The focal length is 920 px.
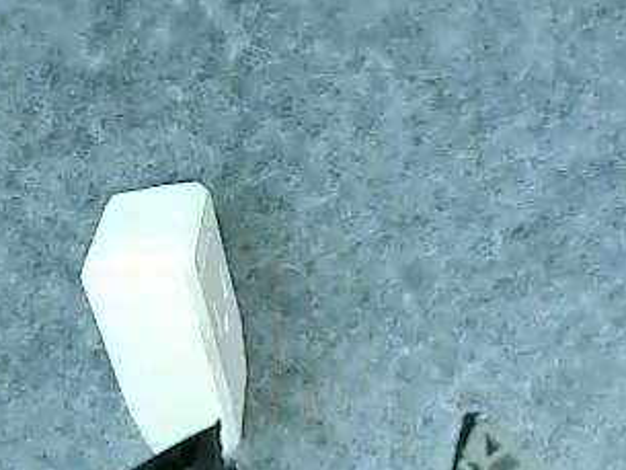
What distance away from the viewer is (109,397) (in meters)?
0.203

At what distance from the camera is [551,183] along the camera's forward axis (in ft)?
0.619

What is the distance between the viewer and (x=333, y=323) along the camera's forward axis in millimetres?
198

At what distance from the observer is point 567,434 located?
8.21 inches

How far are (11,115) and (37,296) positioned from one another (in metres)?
0.039

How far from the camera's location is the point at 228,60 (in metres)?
0.179

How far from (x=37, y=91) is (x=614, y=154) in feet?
0.370

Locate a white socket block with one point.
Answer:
(165, 312)

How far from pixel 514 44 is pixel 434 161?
0.085ft

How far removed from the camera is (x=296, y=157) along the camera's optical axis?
185 millimetres

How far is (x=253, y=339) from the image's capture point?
0.199 metres

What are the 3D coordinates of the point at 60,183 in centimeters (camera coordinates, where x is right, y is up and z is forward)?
(-5.1, 1.0, 18.6)

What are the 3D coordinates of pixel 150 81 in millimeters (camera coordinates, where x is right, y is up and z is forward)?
(-31, 29, 180)

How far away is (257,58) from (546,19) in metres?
0.054

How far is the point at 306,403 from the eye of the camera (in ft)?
0.672
